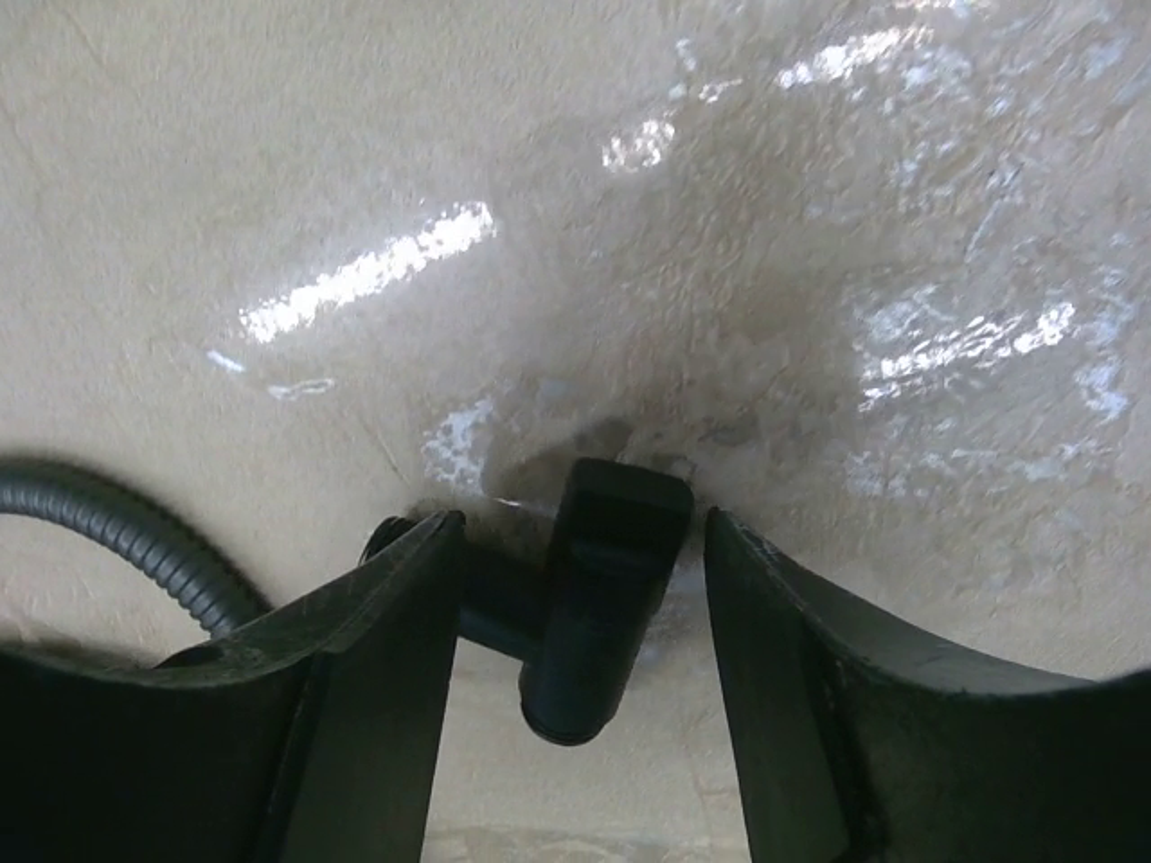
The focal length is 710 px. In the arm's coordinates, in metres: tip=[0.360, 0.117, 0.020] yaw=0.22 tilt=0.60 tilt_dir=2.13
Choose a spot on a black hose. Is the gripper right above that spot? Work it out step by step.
Black hose: pixel (65, 495)
Where the gripper would land: (583, 527)
Offset right in the image ≈ -0.131 m
Offset up in the image ≈ -0.003 m
Image right, in the arm's axes = (cos(yaw), sin(yaw)) = (cos(0.22), sin(0.22)) = (0.976, 0.218)
Image up, in the arm's axes = (-sin(yaw), cos(yaw)) = (-0.218, 0.976)
Move = offset right × image right + offset up × image up = -0.131 × (0.976, 0.218) + (-0.003) × (-0.218, 0.976) = (-0.127, -0.031) m
Target = tip + move = (0.360, 0.117) + (-0.127, -0.031) = (0.233, 0.086) m
Length of the move = √((-0.127)² + (-0.031)²) = 0.131 m
Lined up (within 0.02 m)? 0.131 ≥ 0.02, so no
